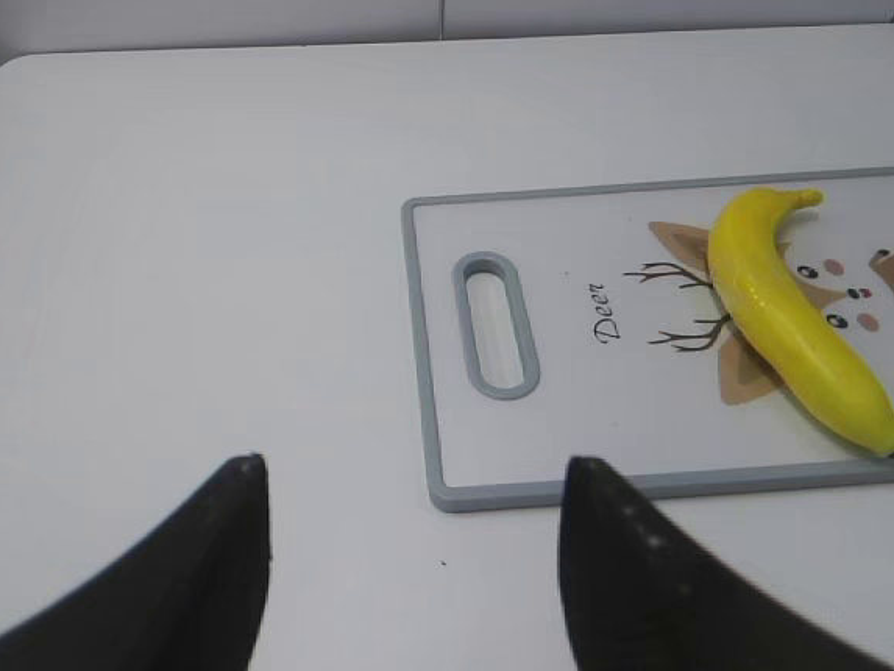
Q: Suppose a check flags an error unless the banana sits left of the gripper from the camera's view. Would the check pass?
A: no
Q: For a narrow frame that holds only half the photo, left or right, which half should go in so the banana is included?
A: right
